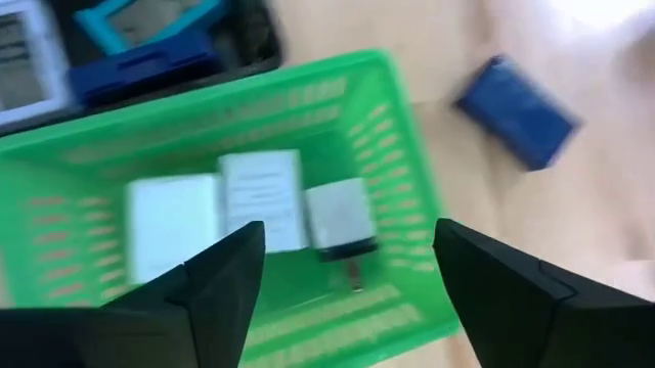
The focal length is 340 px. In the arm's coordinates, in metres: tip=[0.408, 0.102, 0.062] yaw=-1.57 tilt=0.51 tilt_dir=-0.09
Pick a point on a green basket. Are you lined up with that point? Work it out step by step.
Green basket: at (323, 107)
Spot straight below the gripper: (345, 235)
Error right in the picture ≈ -0.010 m
Error up in the picture ≈ 0.059 m
Picture right, in the arm's axes = (cos(yaw), sin(yaw)) = (cos(-1.57), sin(-1.57)) = (0.001, -1.000)
Picture up, in the arm's axes = (-sin(yaw), cos(yaw)) = (1.000, 0.001)
Move = error right · picture right + error up · picture up = -0.010 · (0.001, -1.000) + 0.059 · (1.000, 0.001) = (0.059, 0.010) m
Target = tip + move = (0.408, 0.102) + (0.059, 0.010) = (0.467, 0.112) m
Length of the move = √(0.059² + 0.010²) = 0.060 m
Lined up (within 0.02 m)? 0.060 ≥ 0.02, so no
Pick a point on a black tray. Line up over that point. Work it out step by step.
Black tray: at (244, 34)
Spot straight below the gripper: (345, 235)
Error right in the picture ≈ -0.050 m
Error up in the picture ≈ 0.100 m
Picture right, in the arm's axes = (cos(yaw), sin(yaw)) = (cos(-1.57), sin(-1.57)) = (0.001, -1.000)
Picture up, in the arm's axes = (-sin(yaw), cos(yaw)) = (1.000, 0.001)
Move = error right · picture right + error up · picture up = -0.050 · (0.001, -1.000) + 0.100 · (1.000, 0.001) = (0.100, 0.050) m
Target = tip + move = (0.408, 0.102) + (0.100, 0.050) = (0.508, 0.152) m
Length of the move = √(0.100² + 0.050²) = 0.112 m
Lined up already (within 0.02 m)? 0.112 ≥ 0.02, so no
